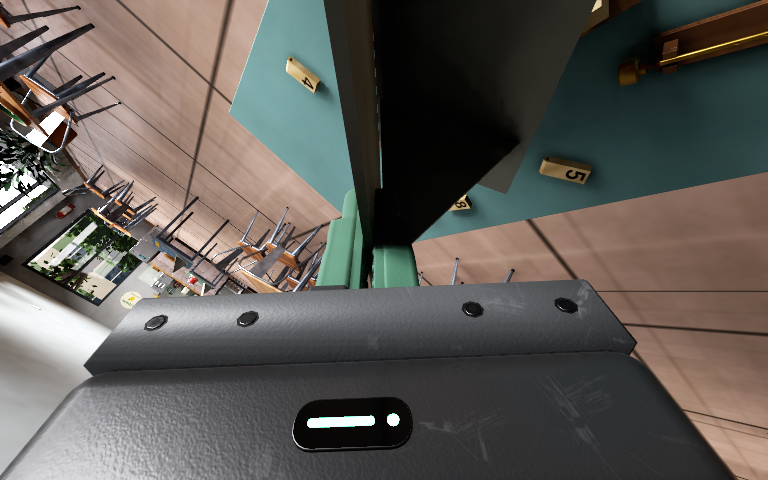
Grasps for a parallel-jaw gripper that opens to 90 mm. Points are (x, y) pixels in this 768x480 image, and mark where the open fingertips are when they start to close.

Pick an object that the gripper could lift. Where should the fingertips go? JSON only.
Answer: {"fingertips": [[285, 63], [322, 90]]}

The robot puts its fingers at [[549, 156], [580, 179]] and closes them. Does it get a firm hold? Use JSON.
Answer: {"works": false, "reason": "too_narrow"}

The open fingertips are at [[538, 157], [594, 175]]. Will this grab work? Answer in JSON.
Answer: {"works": true}

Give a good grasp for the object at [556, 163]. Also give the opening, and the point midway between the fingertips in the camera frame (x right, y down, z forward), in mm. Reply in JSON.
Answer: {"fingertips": [[554, 180], [576, 153]], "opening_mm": 66, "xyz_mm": [299, -119, 528]}

